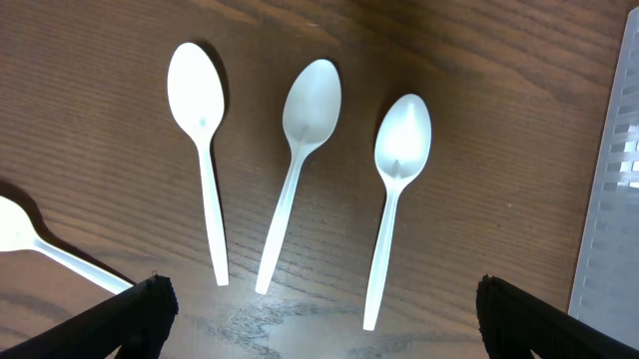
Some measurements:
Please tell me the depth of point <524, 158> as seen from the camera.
It's about 0.235 m away.
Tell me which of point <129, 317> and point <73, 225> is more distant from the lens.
The more distant is point <73, 225>.
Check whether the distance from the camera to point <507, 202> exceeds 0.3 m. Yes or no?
no
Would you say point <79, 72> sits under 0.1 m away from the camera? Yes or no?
no
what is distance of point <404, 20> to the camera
Depth: 0.233 m.
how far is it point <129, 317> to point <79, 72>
Just about 0.229 m.
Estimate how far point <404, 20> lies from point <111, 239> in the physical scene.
About 0.264 m, straight-line.
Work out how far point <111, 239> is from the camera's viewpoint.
Roughly 0.231 m from the viewpoint.
